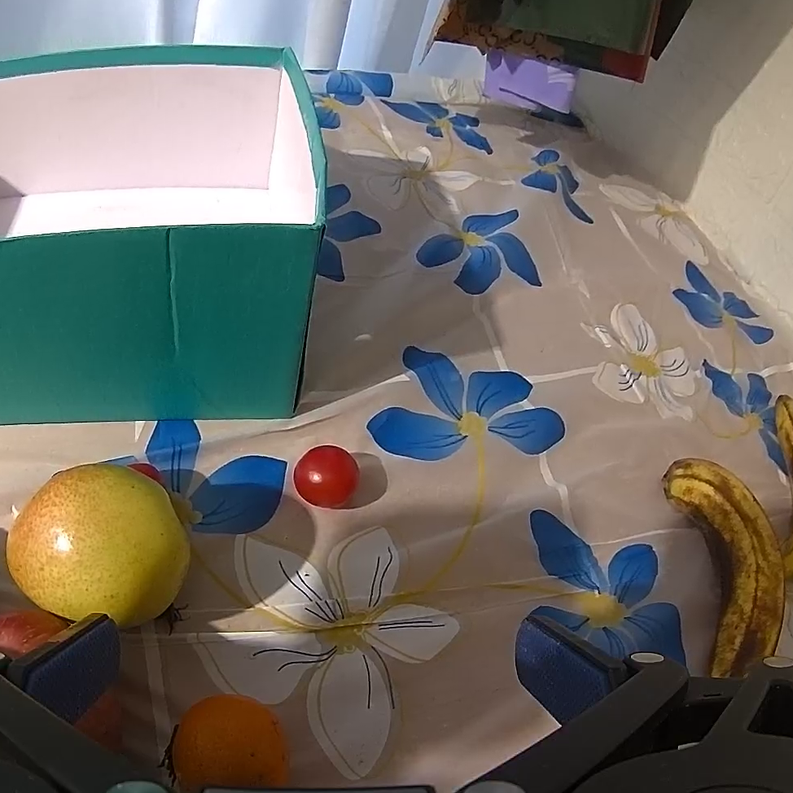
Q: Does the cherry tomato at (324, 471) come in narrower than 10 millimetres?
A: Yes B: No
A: B
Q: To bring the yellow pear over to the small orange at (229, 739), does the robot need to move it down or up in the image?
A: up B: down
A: B
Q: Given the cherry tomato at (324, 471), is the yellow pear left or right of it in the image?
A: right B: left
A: B
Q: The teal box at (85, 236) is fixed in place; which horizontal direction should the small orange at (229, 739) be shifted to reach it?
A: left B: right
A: A
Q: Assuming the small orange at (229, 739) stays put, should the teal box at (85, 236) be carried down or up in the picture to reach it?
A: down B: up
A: A
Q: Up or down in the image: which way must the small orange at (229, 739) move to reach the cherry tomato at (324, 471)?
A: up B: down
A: A
